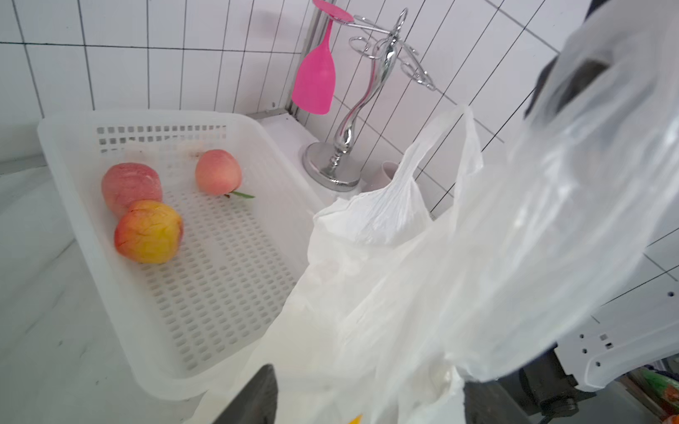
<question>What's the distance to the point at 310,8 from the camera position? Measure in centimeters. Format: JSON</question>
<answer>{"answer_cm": 66.1}</answer>
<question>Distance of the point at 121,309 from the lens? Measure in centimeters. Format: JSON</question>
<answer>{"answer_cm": 24.7}</answer>
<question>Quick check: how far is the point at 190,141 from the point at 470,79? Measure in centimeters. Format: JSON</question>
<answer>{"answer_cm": 53.8}</answer>
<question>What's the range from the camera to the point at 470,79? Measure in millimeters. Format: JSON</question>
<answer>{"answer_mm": 568}</answer>
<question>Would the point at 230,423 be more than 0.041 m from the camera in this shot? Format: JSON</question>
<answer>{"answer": true}</answer>
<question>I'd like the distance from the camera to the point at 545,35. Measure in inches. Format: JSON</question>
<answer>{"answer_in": 18.8}</answer>
